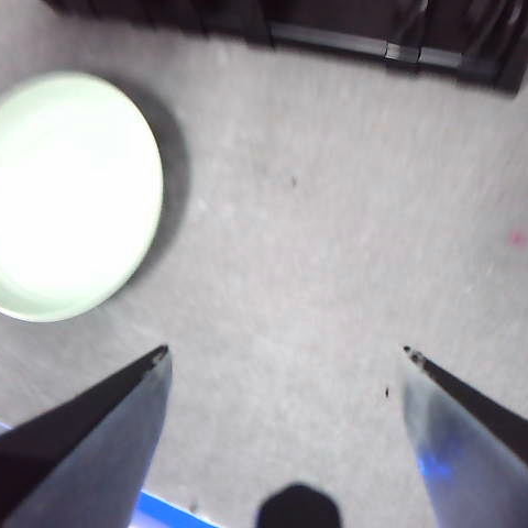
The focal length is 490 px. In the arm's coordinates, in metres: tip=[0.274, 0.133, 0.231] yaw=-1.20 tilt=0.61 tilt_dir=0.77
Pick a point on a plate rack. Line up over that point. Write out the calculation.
Plate rack: pixel (394, 37)
Going straight down, the gripper lands at: (372, 356)
Offset right in the picture ≈ 0.021 m
Offset up in the picture ≈ 0.220 m
Picture right, in the arm's axes = (cos(yaw), sin(yaw)) = (cos(-1.20), sin(-1.20)) = (0.362, -0.932)
Picture up, in the arm's axes = (-sin(yaw), cos(yaw)) = (0.932, 0.362)
Move = offset right × picture right + offset up × picture up = 0.021 × (0.362, -0.932) + 0.220 × (0.932, 0.362) = (0.213, 0.060) m
Goal = tip + move = (0.274, 0.133) + (0.213, 0.060) = (0.487, 0.193) m
Length of the move = √(0.213² + 0.060²) = 0.221 m
Already lined up (within 0.02 m)? 0.221 ≥ 0.02, so no
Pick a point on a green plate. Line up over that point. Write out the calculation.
Green plate: pixel (54, 193)
Going straight down, the gripper lands at: (372, 356)
Offset right in the picture ≈ -0.264 m
Offset up in the picture ≈ 0.134 m
Picture right, in the arm's axes = (cos(yaw), sin(yaw)) = (cos(-1.20), sin(-1.20)) = (0.362, -0.932)
Picture up, in the arm's axes = (-sin(yaw), cos(yaw)) = (0.932, 0.362)
Move = offset right × picture right + offset up × picture up = -0.264 × (0.362, -0.932) + 0.134 × (0.932, 0.362) = (0.029, 0.295) m
Goal = tip + move = (0.274, 0.133) + (0.029, 0.295) = (0.303, 0.428) m
Length of the move = √(0.029² + 0.295²) = 0.296 m
Already lined up (within 0.02 m)? 0.296 ≥ 0.02, so no
